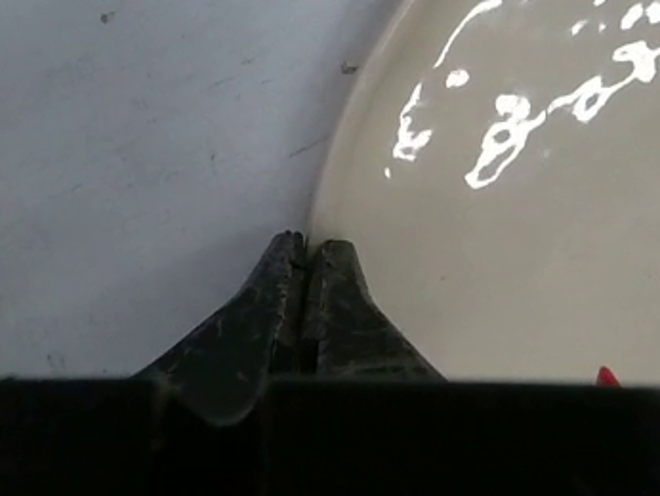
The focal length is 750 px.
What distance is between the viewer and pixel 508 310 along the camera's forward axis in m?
0.160

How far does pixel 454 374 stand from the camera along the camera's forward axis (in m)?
0.165

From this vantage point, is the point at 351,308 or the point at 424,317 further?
the point at 424,317

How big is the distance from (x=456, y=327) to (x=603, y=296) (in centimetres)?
3.2

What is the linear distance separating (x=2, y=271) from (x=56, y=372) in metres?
0.026

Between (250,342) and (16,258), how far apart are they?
3.27 inches

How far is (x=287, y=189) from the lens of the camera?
155 millimetres

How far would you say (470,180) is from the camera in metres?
0.149

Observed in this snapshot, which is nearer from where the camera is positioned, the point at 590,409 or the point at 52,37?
the point at 590,409

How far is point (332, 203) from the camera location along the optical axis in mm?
149

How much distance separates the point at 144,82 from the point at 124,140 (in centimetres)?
1.2

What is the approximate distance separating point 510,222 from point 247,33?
0.213 ft

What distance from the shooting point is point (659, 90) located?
145 mm

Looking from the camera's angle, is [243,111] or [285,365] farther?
[243,111]

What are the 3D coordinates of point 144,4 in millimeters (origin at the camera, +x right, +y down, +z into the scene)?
(-35, -46, 138)

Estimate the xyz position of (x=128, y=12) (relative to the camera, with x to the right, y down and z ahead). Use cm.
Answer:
(-3.8, -4.4, 13.8)

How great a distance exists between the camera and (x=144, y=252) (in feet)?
0.518

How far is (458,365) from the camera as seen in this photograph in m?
0.164

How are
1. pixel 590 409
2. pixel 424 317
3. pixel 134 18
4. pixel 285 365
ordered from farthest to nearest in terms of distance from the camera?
pixel 424 317
pixel 134 18
pixel 285 365
pixel 590 409

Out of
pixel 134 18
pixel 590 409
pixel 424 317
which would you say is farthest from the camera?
pixel 424 317

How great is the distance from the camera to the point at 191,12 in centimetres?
13.9

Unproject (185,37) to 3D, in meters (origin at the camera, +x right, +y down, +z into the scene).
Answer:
(-0.028, -0.040, 0.141)
